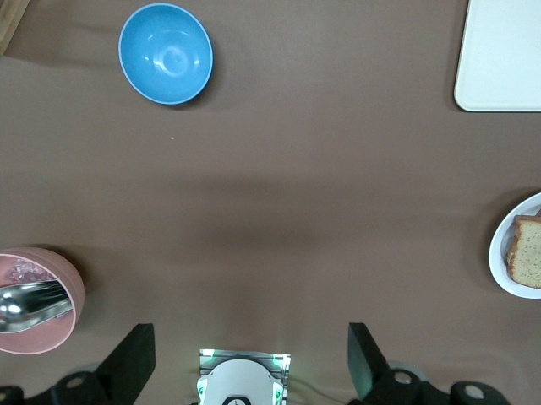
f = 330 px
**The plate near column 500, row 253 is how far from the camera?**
61.4cm

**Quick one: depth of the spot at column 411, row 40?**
51.4cm

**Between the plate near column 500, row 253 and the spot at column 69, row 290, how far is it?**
77.4cm

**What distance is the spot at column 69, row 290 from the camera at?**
53.8cm

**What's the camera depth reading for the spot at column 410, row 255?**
62.8cm

